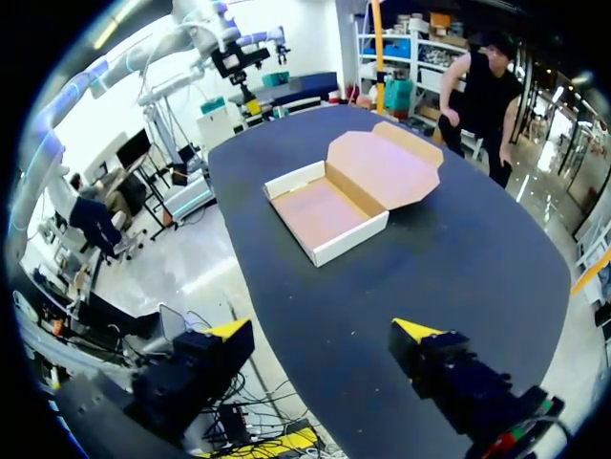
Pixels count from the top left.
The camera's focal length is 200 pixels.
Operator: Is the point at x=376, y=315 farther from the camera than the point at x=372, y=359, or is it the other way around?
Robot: The point at x=376, y=315 is the more distant one.
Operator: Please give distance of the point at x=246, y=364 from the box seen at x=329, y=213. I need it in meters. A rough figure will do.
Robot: I get 0.84m.
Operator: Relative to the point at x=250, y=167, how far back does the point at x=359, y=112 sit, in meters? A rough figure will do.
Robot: 0.22m.
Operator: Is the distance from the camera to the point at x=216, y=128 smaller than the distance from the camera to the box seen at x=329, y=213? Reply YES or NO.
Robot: NO
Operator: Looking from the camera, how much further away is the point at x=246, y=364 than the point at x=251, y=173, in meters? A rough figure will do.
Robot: 0.30m behind.
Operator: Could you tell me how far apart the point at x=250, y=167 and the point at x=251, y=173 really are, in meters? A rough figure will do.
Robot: I get 0.04m.
